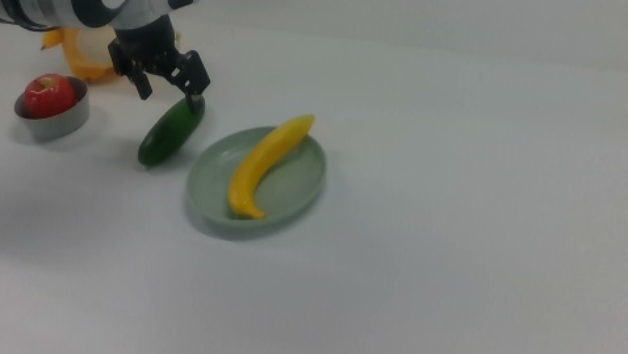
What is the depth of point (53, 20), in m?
0.916
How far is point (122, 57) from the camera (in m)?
1.141
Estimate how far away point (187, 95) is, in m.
1.111
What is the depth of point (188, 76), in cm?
107.9
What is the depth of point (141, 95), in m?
1.172
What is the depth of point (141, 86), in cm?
116.5
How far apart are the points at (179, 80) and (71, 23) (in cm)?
22.2
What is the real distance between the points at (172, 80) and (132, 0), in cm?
14.5
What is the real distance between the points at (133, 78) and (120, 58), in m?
0.035
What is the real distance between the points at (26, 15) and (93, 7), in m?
0.087
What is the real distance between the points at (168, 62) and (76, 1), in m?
0.217
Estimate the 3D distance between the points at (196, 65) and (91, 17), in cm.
20.7
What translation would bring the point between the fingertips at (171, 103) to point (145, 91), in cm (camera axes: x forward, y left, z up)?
1.0, 4.0, 1.7
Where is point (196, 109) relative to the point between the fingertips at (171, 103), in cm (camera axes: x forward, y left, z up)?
-3.2, -4.1, -0.8
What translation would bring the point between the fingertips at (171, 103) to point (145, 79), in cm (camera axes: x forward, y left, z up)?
0.5, 3.9, 3.5
